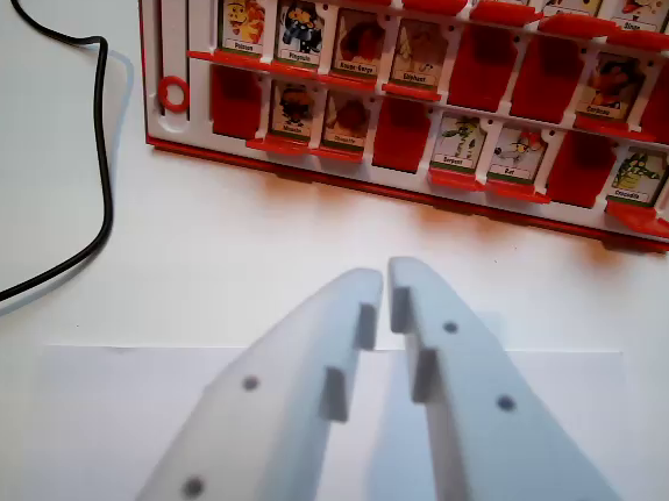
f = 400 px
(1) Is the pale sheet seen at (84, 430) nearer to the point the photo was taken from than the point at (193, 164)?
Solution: Yes.
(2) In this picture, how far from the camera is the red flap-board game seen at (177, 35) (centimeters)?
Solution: 21.3cm.
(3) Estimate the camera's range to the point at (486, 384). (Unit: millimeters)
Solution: 66mm.
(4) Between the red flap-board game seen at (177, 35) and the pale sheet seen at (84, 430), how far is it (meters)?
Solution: 0.202m.
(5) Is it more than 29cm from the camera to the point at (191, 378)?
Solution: No.
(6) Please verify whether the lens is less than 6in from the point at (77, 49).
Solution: No.
